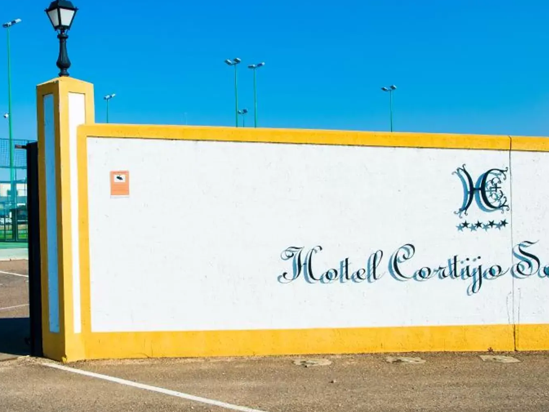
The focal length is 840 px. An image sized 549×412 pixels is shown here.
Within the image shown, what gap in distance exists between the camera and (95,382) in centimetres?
833

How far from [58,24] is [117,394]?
15.6ft

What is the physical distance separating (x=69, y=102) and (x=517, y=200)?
5.51 meters

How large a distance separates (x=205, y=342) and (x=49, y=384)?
2100mm

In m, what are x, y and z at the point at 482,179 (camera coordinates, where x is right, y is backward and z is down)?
(2.49, -10.55, -0.32)

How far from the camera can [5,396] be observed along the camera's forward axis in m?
7.64

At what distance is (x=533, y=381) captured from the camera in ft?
28.5

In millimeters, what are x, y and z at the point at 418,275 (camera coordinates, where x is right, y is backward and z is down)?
(1695, -10296, 833)

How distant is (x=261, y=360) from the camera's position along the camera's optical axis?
967cm

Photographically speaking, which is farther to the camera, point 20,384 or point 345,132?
point 345,132

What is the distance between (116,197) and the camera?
9.53m

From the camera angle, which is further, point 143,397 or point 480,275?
point 480,275

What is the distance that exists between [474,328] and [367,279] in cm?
145

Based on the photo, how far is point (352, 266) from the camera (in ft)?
33.2

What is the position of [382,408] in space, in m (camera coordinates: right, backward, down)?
(0.92, -7.33, 1.74)

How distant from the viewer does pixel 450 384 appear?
8.45m

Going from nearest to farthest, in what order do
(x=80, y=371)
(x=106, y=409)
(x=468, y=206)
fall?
(x=106, y=409)
(x=80, y=371)
(x=468, y=206)

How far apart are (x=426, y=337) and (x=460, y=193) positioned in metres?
1.79

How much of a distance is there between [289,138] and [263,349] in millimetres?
2482

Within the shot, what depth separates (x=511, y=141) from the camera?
10.6 meters

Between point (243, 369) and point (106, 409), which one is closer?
point (106, 409)

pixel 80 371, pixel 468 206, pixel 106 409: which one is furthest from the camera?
pixel 468 206

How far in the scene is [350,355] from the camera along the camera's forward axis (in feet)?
33.0
